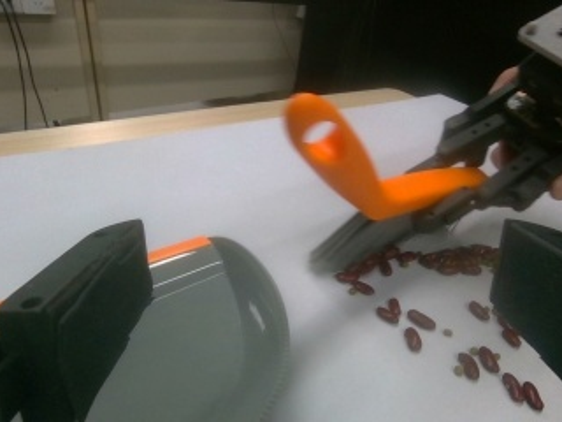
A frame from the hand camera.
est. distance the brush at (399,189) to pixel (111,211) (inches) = 8
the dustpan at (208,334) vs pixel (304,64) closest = dustpan at (208,334)
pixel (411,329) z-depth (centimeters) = 23
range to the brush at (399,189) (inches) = 9
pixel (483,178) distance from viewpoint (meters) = 0.26
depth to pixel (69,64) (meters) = 1.25
